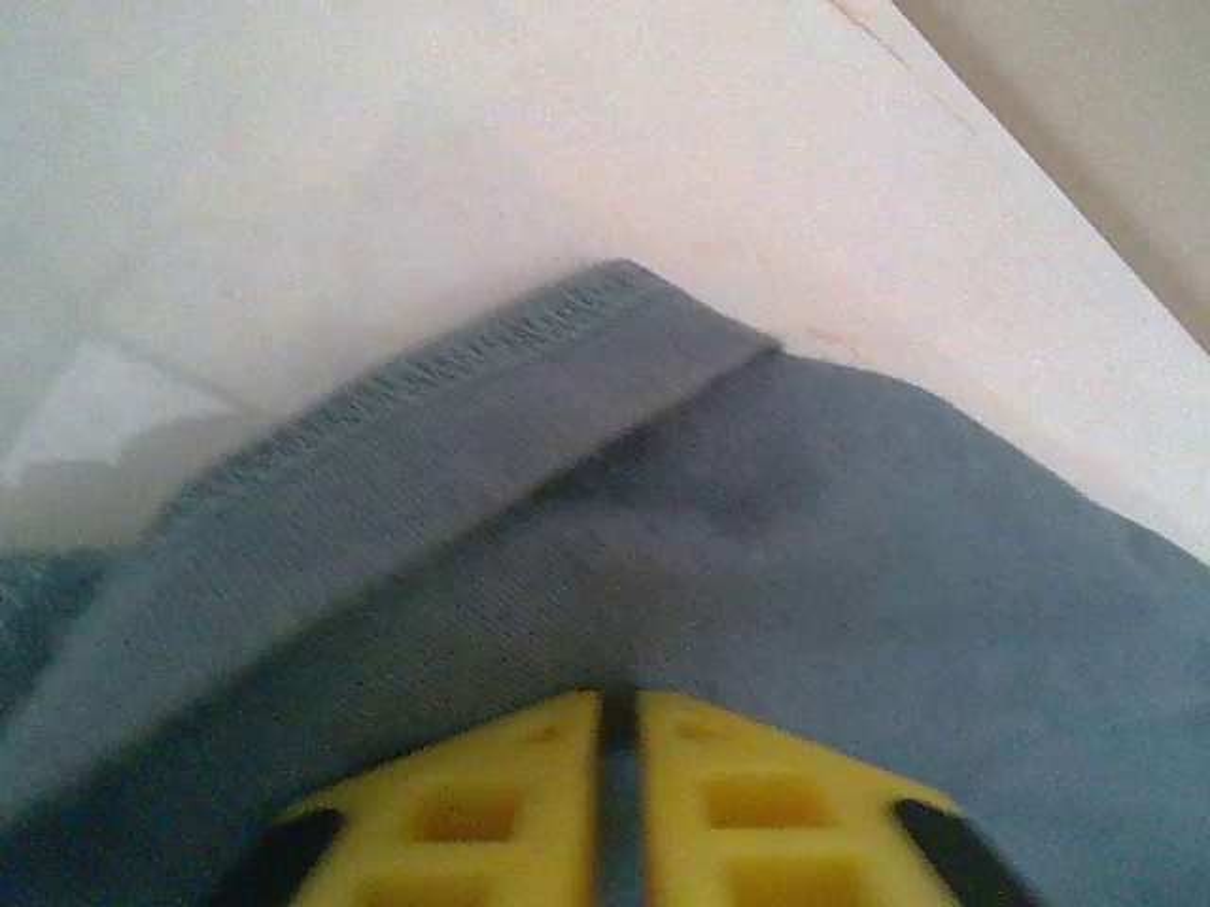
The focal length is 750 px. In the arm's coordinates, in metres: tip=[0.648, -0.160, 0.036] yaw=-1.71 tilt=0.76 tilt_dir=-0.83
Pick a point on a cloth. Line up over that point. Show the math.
Cloth: pixel (598, 490)
Going straight down, the gripper lands at: (618, 728)
Offset right in the image ≈ -0.003 m
Offset up in the image ≈ 0.030 m
Image right, in the arm's axes = (cos(yaw), sin(yaw)) = (cos(-1.71), sin(-1.71)) = (-0.139, -0.990)
Image up, in the arm's axes = (-sin(yaw), cos(yaw)) = (0.990, -0.139)
Move = offset right · image right + offset up · image up = -0.003 · (-0.139, -0.990) + 0.030 · (0.990, -0.139) = (0.030, -0.001) m
Goal = tip + move = (0.648, -0.160) + (0.030, -0.001) = (0.678, -0.161) m
Distance to move = √(0.030² + (-0.001)²) = 0.030 m
Lined up to begin with (within 0.02 m)? 0.030 ≥ 0.02, so no
